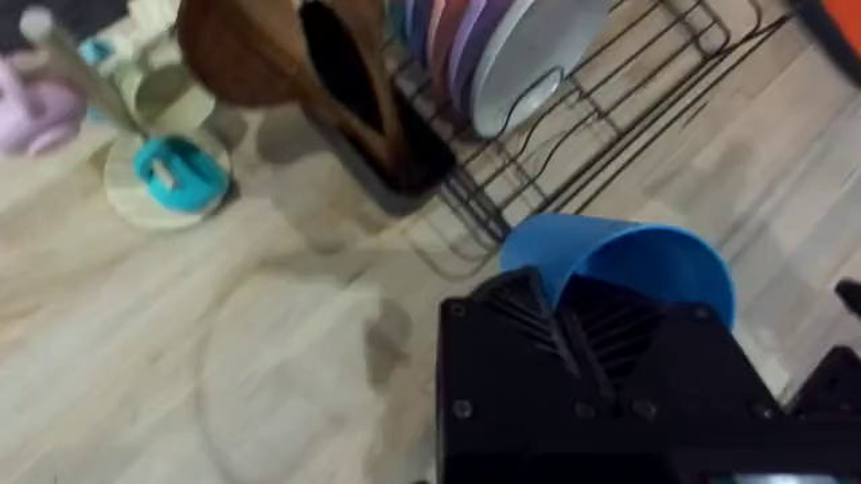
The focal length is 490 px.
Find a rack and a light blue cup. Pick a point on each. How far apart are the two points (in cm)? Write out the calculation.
Rack: at (667, 49), depth ≈ 54.1 cm
Light blue cup: at (647, 257), depth ≈ 19.4 cm
Difference in the image plane ≈ 28.6 cm
Depth difference = 54.1 − 19.4 = 34.7 cm
Distance = √(difference in the image plane² + depth difference²) = √(28.6² + 34.7²) = 45.0 cm
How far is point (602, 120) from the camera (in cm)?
51.5
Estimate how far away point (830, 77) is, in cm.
57.6
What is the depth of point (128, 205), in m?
0.419
